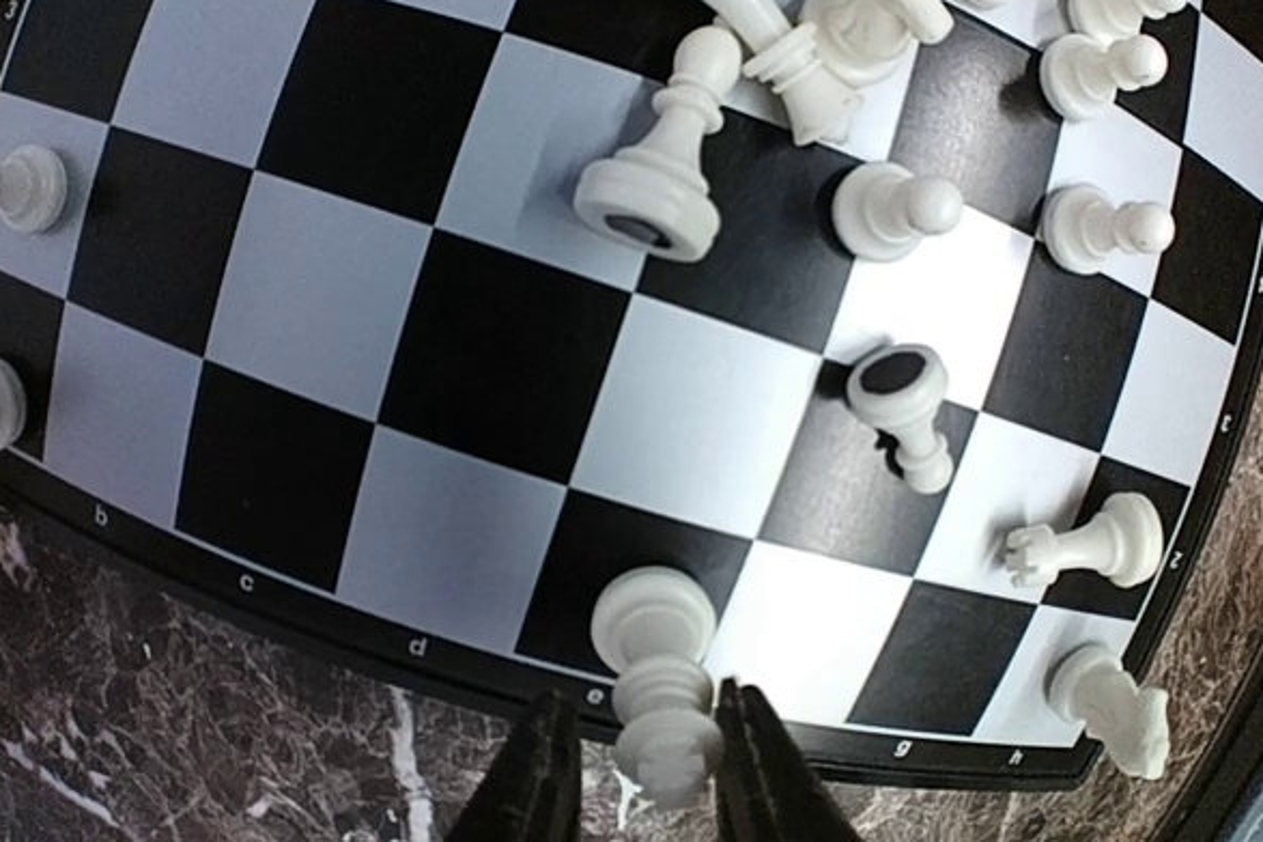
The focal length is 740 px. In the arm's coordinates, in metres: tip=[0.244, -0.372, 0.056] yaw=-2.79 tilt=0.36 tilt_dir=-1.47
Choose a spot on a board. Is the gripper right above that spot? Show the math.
Board: pixel (341, 369)
Where the gripper would land: (649, 719)
Error right in the image ≈ -0.044 m
Error up in the image ≈ 0.048 m
Image right, in the arm's axes = (cos(yaw), sin(yaw)) = (cos(-2.79), sin(-2.79)) = (-0.939, -0.344)
Image up, in the arm's axes = (-sin(yaw), cos(yaw)) = (0.344, -0.939)
Move = error right × image right + error up × image up = -0.044 × (-0.939, -0.344) + 0.048 × (0.344, -0.939) = (0.058, -0.030) m
Target = tip + move = (0.244, -0.372) + (0.058, -0.030) = (0.302, -0.402) m
Distance to move = √(0.058² + (-0.030)²) = 0.065 m
Lined up (within 0.02 m)? 0.065 ≥ 0.02, so no
